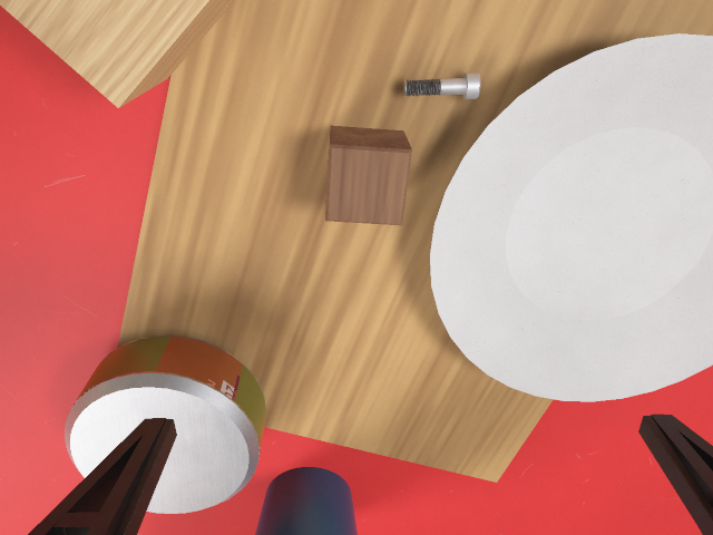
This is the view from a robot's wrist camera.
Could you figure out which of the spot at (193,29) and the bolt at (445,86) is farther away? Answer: bolt at (445,86)
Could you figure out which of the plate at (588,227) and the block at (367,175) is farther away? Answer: plate
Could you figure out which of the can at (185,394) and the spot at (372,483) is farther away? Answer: spot at (372,483)
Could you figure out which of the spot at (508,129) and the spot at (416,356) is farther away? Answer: spot at (416,356)
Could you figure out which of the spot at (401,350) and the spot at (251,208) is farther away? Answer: spot at (401,350)
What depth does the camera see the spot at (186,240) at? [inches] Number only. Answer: 9.1
